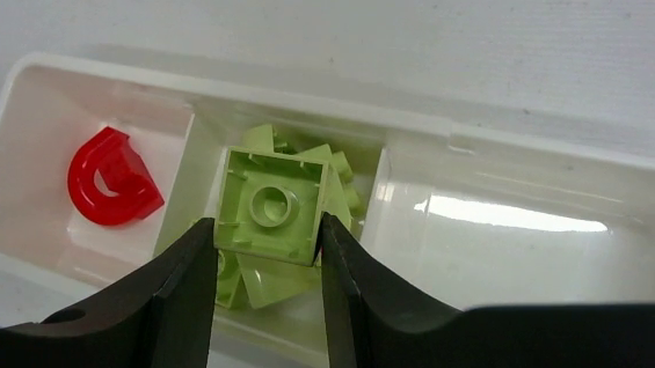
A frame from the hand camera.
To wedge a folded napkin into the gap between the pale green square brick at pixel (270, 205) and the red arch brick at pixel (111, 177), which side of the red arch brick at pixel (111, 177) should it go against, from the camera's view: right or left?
right

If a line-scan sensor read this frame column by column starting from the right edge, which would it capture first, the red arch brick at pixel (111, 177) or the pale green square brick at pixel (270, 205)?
the pale green square brick

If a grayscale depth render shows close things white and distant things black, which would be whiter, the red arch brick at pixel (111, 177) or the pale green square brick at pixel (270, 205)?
the pale green square brick

